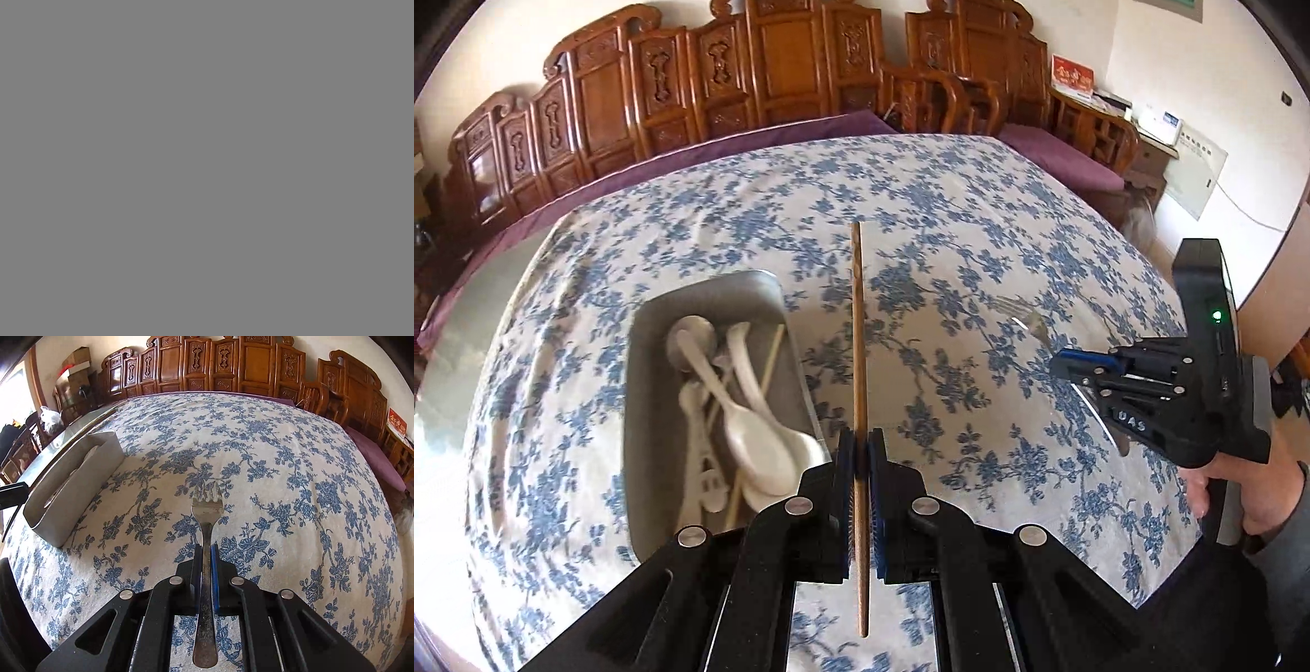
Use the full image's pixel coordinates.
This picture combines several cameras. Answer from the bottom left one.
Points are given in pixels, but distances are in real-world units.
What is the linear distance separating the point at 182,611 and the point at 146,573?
8.5cm

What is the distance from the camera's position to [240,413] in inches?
13.65

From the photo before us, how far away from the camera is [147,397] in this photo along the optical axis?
22.09 inches

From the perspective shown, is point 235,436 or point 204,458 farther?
point 235,436

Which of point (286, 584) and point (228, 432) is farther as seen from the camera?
point (228, 432)

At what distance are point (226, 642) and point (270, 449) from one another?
0.28 metres

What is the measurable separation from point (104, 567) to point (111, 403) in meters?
1.81

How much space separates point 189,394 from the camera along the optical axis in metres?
0.51

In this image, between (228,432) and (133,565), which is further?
(228,432)

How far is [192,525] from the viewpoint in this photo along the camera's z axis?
165 mm

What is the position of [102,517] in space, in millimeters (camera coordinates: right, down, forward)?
(-136, 9, 177)

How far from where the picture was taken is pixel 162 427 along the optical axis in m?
0.31

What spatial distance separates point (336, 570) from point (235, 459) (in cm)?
20.2

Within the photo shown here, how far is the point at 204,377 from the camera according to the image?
91.3 centimetres

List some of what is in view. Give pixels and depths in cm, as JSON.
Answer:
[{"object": "metal fork", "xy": [207, 506], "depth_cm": 13.3}, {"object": "blue-flowered tablecloth", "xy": [285, 481], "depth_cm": 19.9}, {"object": "bin", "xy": [72, 483], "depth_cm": 15.4}]

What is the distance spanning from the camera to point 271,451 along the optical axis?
240mm

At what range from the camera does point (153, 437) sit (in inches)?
11.43

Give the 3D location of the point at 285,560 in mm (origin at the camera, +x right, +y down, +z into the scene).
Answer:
(77, 48, 136)
